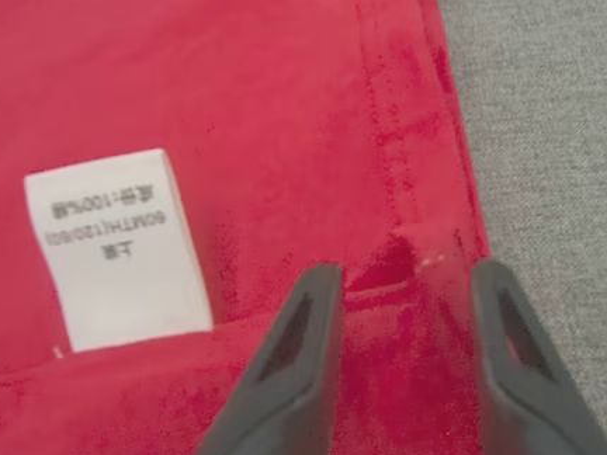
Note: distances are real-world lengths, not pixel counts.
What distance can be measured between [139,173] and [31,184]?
0.02 meters

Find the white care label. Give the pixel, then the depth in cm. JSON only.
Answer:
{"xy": [118, 247], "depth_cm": 13.9}

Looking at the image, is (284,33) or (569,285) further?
(284,33)

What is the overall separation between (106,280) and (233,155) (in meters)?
0.05

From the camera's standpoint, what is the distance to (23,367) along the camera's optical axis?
15.1 cm

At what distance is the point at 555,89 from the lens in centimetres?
16.8

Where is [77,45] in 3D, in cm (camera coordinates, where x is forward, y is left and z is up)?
(21.2, 6.2, 5.1)

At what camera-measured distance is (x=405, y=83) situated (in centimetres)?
17.7

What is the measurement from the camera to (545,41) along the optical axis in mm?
179

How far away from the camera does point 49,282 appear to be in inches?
6.33

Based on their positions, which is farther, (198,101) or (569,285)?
(198,101)

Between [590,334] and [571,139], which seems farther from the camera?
[571,139]

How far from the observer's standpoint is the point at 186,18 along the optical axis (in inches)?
8.35

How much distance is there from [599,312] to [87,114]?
0.14m

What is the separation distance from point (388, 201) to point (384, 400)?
49mm

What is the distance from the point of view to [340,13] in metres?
0.20

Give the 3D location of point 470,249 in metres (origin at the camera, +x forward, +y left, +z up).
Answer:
(0.143, -0.035, -0.004)

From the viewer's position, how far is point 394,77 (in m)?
0.18
